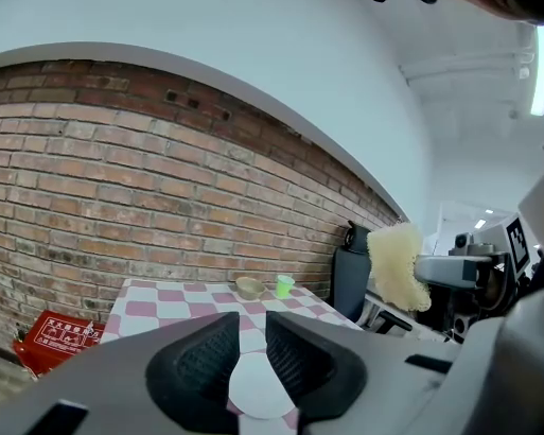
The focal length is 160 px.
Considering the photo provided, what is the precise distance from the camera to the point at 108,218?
0.36 m

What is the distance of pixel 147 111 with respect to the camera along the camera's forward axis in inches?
15.34

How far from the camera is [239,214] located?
24.17 inches

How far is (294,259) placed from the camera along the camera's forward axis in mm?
811

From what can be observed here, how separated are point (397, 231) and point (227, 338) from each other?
0.601ft

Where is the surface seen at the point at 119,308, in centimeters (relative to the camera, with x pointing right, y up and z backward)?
(-39.7, -23.1, -27.1)

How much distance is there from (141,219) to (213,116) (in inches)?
17.07

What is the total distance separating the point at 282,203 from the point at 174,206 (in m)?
0.44

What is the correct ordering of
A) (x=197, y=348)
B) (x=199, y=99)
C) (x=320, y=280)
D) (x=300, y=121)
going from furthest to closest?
(x=320, y=280)
(x=300, y=121)
(x=199, y=99)
(x=197, y=348)

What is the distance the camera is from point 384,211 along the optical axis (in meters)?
1.36

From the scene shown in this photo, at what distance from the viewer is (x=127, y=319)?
0.25 metres

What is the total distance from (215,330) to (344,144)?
0.81 m

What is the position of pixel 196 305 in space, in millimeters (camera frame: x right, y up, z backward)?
(-232, -272, -423)

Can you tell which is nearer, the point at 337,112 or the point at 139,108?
the point at 139,108

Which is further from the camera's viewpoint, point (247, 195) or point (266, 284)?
point (266, 284)

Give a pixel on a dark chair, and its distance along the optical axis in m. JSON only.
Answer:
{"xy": [352, 275], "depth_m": 0.882}

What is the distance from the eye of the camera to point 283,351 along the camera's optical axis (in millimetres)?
79

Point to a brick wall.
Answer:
(72, 177)

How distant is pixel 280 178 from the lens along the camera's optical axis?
69.6 centimetres
